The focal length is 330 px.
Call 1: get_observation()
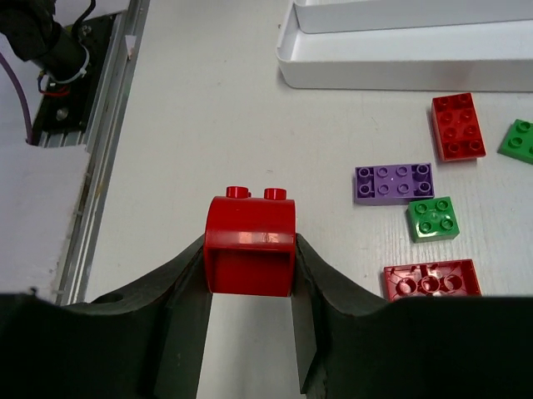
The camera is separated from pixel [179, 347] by 3 in.
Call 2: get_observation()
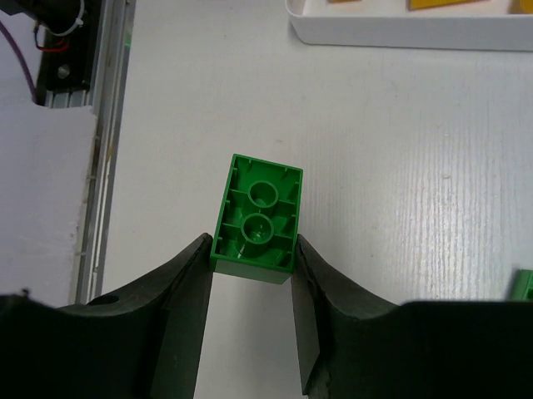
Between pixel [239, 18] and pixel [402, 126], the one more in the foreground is pixel [402, 126].
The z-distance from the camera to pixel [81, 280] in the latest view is 15 in.
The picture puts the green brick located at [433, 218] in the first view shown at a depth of 10 in.
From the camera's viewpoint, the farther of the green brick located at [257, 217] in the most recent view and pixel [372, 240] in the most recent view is pixel [372, 240] in the most recent view.
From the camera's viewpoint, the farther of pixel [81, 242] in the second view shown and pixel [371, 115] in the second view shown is pixel [81, 242] in the second view shown.
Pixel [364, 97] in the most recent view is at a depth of 12 in.
